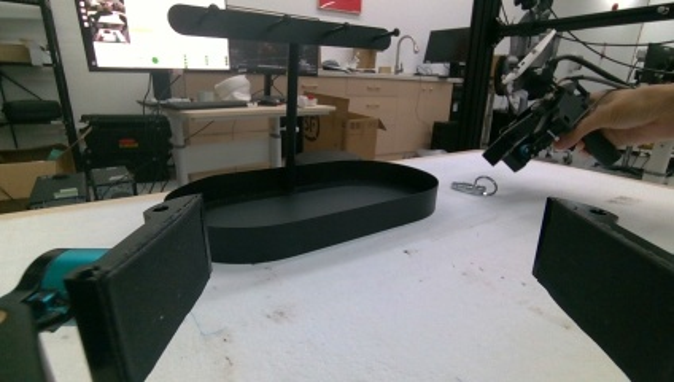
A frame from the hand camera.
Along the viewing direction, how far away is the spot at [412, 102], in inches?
128.4
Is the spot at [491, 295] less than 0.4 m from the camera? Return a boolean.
true
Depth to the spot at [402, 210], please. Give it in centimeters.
33.9
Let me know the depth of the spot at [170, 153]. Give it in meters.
2.545
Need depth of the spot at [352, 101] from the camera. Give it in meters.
2.926
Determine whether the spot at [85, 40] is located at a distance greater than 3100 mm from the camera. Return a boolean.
false
